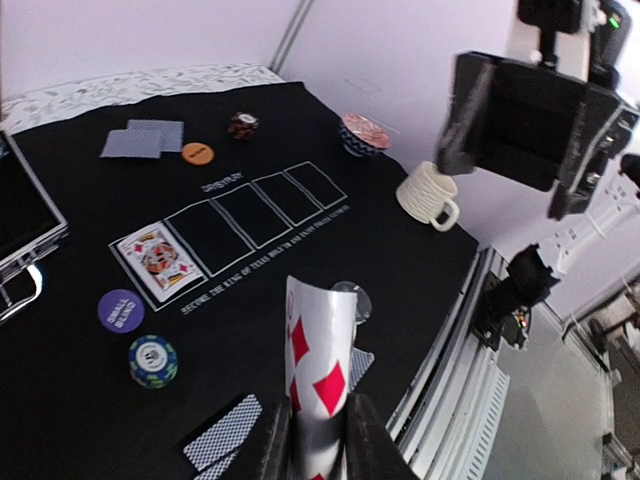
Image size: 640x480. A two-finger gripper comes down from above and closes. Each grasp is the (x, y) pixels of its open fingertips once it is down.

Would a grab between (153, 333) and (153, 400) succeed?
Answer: Yes

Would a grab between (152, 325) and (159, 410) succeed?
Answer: Yes

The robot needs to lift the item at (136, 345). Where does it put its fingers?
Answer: [[118, 360], [186, 371]]

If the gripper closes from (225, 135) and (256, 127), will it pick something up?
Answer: Yes

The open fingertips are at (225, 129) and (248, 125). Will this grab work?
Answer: Yes

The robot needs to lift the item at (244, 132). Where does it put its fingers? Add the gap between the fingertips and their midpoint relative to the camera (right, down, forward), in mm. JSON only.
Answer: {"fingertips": [[223, 119], [258, 142]], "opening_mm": 76, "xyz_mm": [-131, -179, 553]}

